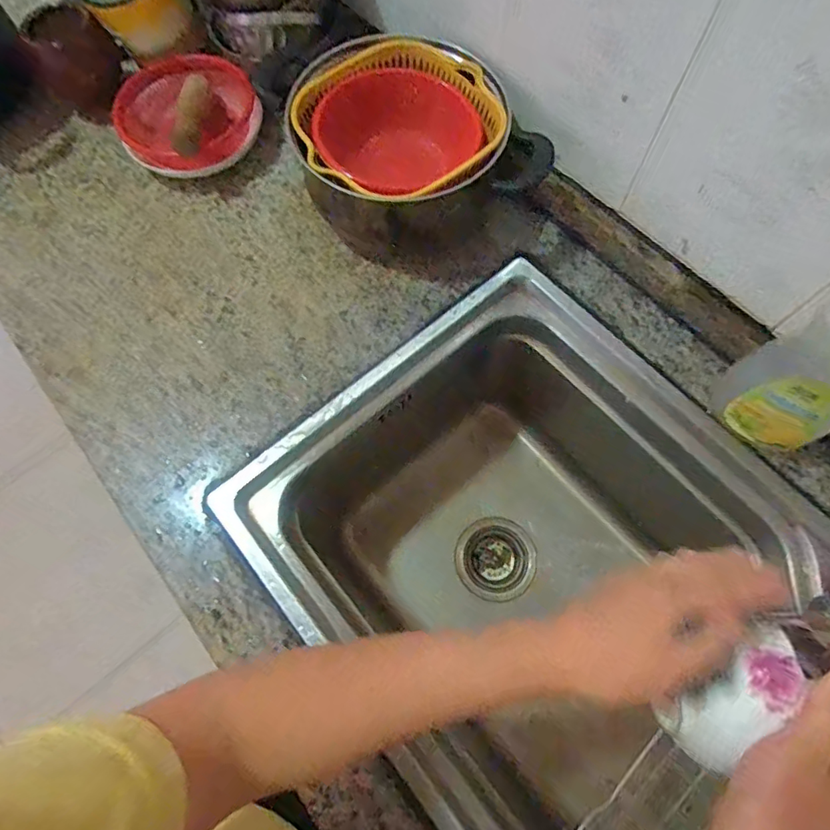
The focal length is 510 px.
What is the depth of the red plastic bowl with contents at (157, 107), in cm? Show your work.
Endpoints: (111, 115), (262, 115)
Real size ≈ 19.4 cm
Size in pixels = 262 − 111 = 151 px
Depth = focal length × real size ÷ size in pixels = 510 × 19.4 ÷ 151 = 65.5 cm
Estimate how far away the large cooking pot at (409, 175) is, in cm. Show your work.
Endpoints: (291, 143), (553, 145)
Real size ≈ 30.0 cm
Size in pixels = √((553 − 291)² + (145 − 143)²) = 262 px
Depth = focal length × real size ÷ size in pixels = 510 × 30.0 ÷ 262 = 58.4 cm
